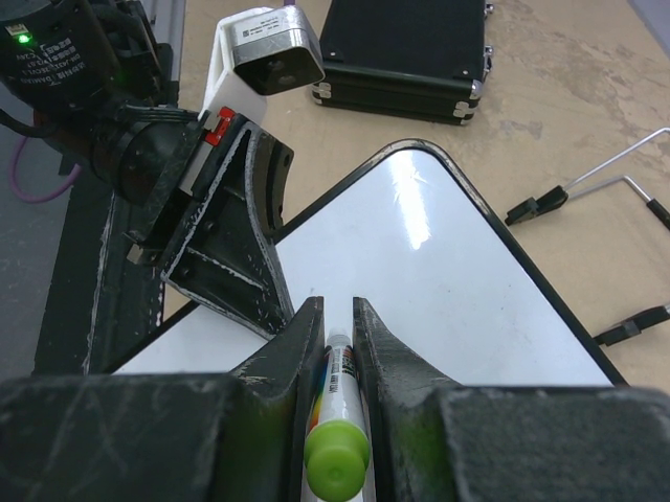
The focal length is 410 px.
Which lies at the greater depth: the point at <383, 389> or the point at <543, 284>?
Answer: the point at <543, 284>
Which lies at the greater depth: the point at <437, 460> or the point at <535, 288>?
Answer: the point at <535, 288>
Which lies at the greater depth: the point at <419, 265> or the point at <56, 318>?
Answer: the point at <56, 318>
